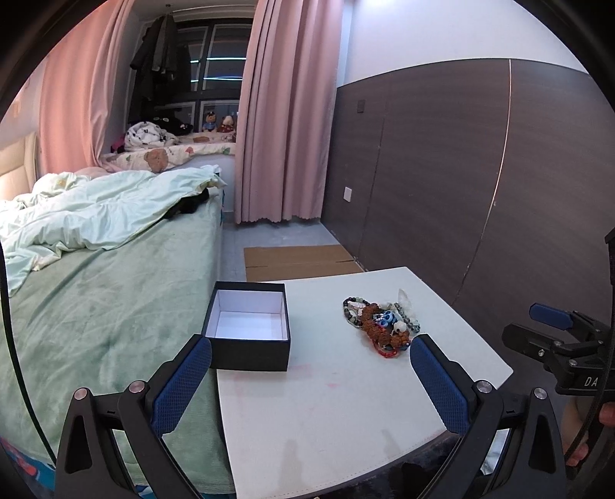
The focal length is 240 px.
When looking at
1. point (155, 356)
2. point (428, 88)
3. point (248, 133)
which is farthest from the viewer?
point (248, 133)

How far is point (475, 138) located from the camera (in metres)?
0.592

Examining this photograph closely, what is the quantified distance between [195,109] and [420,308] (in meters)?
2.815

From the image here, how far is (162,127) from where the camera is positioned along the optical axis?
1.755 m

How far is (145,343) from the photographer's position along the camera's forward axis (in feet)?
0.903

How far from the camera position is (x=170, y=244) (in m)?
0.544

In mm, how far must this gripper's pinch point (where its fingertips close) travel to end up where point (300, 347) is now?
211

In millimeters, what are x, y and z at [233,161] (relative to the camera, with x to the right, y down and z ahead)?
(-571, -796, 1595)

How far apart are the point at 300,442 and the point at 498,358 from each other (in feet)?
1.192

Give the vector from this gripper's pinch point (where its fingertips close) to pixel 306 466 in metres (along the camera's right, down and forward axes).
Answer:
(-0.002, 0.166, 0.045)

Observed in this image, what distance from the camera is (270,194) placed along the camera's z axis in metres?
1.709

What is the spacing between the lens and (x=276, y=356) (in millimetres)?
266

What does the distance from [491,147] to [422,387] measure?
0.774m

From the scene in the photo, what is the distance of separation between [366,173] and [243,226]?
103.2 centimetres

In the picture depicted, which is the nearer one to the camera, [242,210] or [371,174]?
[371,174]

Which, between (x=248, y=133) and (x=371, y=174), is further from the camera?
(x=248, y=133)

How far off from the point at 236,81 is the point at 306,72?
49.06 inches

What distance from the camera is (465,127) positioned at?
616 millimetres

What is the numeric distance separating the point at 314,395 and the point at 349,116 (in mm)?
1691

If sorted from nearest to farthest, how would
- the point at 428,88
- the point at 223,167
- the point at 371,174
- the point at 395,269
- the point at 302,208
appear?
the point at 395,269
the point at 428,88
the point at 371,174
the point at 223,167
the point at 302,208

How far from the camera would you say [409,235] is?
3.344 ft

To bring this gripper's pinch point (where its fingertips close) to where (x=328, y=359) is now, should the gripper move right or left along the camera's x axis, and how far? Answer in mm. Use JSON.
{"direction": "right", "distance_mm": 27}

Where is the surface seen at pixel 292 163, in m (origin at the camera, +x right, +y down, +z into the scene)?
(-0.122, -0.762, 1.628)

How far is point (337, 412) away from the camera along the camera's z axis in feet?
0.782

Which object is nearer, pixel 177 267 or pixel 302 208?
pixel 177 267

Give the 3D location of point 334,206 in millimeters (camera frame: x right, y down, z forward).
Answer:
(194, -460, 1764)

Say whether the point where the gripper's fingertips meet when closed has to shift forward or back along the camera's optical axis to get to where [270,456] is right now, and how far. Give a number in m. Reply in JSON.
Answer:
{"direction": "forward", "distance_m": 0.051}
